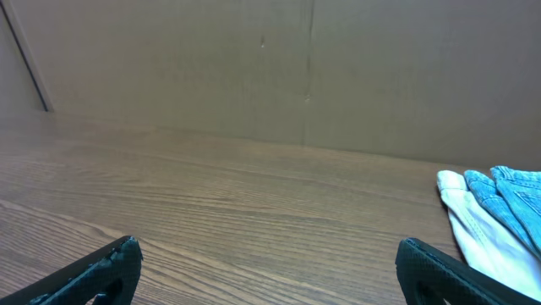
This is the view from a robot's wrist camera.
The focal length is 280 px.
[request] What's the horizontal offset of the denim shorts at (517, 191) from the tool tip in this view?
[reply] right 327 millimetres
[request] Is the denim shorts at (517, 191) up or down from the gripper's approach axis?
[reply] down
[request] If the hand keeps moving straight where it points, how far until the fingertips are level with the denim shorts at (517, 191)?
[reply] 235 millimetres
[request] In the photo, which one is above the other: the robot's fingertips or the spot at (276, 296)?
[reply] the robot's fingertips
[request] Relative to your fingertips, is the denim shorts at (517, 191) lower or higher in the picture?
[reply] higher
